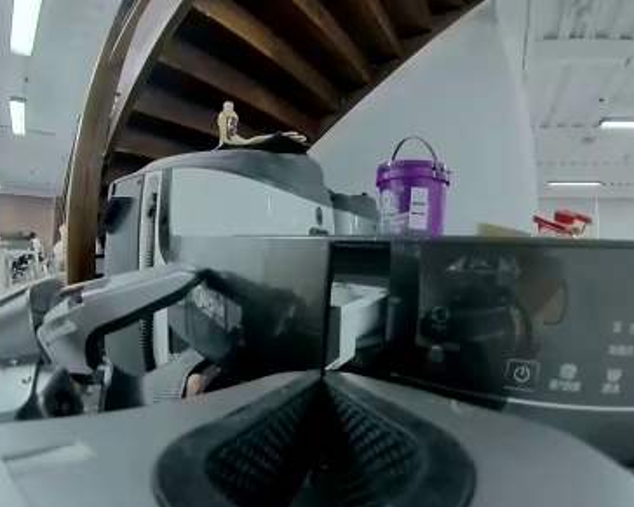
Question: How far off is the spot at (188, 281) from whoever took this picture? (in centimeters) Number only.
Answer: 16.9

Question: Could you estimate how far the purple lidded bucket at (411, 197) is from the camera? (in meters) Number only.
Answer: 0.504

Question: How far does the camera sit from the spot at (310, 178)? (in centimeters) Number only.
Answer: 69.7

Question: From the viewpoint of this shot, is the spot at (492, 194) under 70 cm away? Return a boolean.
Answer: False

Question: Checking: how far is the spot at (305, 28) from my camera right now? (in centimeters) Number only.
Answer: 108.7

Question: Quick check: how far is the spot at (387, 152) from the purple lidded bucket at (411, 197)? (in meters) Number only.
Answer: 1.268

